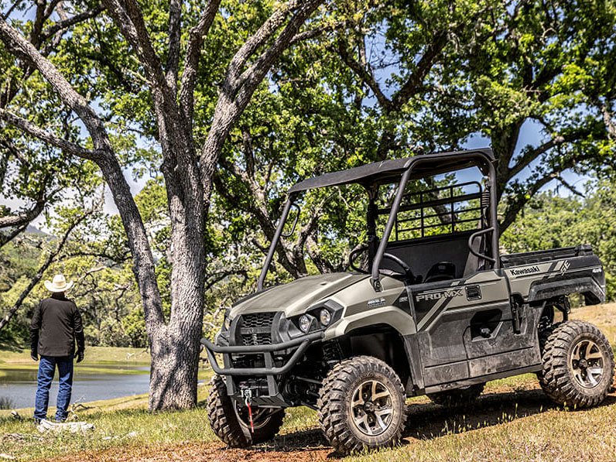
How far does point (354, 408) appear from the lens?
633 cm

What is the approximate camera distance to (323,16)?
14770mm

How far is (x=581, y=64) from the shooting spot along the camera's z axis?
1939 centimetres

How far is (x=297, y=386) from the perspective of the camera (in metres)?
6.92

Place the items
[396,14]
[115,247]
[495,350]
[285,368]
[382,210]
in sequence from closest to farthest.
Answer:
[285,368]
[495,350]
[382,210]
[396,14]
[115,247]

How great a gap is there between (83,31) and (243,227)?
7.82 m

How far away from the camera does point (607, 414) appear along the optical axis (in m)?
6.97

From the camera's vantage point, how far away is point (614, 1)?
59.2 feet

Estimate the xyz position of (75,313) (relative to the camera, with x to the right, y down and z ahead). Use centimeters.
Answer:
(-358, 126, 1020)

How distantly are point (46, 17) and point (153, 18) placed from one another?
9.79 feet

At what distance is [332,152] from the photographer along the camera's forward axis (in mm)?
19319

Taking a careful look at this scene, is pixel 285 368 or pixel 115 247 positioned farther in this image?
pixel 115 247

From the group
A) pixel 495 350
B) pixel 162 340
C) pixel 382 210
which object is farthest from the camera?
pixel 162 340

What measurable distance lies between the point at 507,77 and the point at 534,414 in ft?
47.9

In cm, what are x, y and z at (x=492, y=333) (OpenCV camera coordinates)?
(203, 113, 740)

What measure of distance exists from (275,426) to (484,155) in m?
3.94

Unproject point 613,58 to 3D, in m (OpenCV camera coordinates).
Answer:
(8.65, -4.89, 18.95)

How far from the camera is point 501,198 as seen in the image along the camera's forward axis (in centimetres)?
2128

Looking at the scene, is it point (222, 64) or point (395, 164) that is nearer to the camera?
point (395, 164)

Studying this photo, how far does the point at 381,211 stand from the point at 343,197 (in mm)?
4887

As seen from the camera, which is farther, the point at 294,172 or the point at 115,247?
the point at 115,247

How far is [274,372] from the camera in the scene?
6.22m

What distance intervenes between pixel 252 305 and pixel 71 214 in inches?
725
